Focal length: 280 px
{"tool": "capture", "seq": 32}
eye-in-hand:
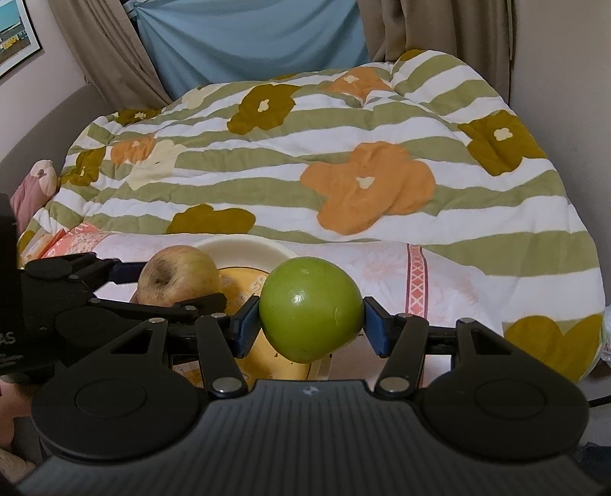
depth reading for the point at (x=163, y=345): 71 mm
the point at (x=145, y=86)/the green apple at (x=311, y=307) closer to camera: the green apple at (x=311, y=307)
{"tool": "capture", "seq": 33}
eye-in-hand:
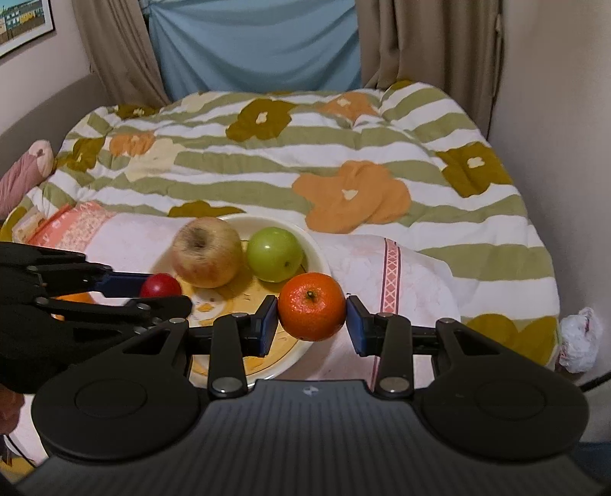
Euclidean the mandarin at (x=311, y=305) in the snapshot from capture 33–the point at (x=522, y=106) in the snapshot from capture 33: 1142 mm
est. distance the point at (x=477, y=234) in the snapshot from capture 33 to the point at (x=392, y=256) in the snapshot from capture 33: 312 mm
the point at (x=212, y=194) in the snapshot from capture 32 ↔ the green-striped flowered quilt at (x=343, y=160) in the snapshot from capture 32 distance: 326 mm
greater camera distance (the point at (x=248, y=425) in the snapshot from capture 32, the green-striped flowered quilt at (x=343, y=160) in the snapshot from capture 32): the green-striped flowered quilt at (x=343, y=160) in the snapshot from capture 32
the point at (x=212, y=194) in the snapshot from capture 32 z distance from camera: 671 mm
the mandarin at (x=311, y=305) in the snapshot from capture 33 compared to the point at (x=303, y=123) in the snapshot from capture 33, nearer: the mandarin at (x=311, y=305) in the snapshot from capture 33
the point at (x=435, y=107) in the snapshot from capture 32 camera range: 713 mm
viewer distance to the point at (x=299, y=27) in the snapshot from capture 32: 1061 mm
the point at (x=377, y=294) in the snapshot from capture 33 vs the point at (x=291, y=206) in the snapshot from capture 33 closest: the point at (x=377, y=294) in the snapshot from capture 33
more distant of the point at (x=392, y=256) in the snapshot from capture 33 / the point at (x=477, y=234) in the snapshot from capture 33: the point at (x=477, y=234) in the snapshot from capture 33
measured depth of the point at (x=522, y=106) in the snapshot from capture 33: 759 mm
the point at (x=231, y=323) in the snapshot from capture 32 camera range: 103 mm
